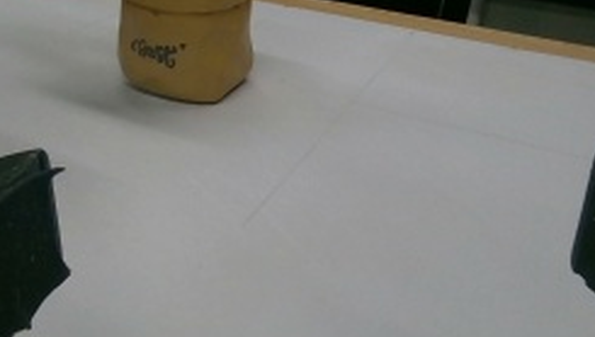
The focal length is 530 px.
Q: What distance is the spot at (584, 183) from the camera at, in millimeters? Digits only.
A: 268
Q: distance from camera to the spot at (486, 316), in millimeters? Digits only.
A: 197
Q: Can you tell how far the spot at (591, 151) is from the camera, in millimeters? Digits only.
A: 292
Q: how far away is the spot at (110, 47) from the camera in this shot
I need it in millimeters. Digits only.
A: 390
Q: Tell me if the spot at (282, 81) is beyond 600 millimeters from the camera. Yes or no?
A: No
Q: Which sits further from the lens, the spot at (584, 326) or the spot at (13, 238)?
A: spot at (584, 326)
